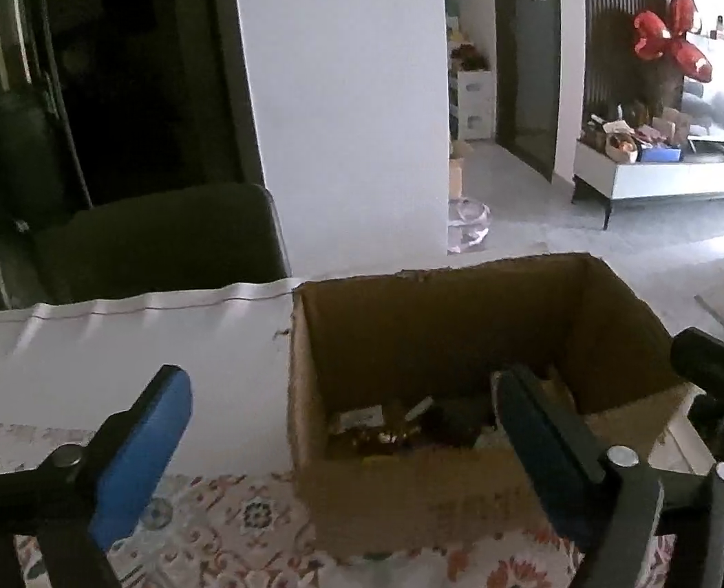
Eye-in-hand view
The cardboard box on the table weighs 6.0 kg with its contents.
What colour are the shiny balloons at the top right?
Red

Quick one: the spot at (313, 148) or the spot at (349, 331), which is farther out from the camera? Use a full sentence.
Measured from the camera, the farther of the spot at (349, 331) and the spot at (313, 148) is the spot at (313, 148).

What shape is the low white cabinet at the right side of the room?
It is a long rectangular shape.

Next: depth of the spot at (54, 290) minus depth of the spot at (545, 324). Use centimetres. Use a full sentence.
From the viewpoint, the spot at (54, 290) is farther than the spot at (545, 324) by approximately 115.1 cm.

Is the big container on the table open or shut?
Open

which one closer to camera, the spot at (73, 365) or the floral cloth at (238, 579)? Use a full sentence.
Of the spot at (73, 365) and the floral cloth at (238, 579), the camera is closer to the floral cloth.

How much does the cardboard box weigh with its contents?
The cardboard box weighs 6.0 kg with its contents.

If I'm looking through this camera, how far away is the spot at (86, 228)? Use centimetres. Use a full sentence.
The depth at the spot at (86, 228) is 56.9 cm.

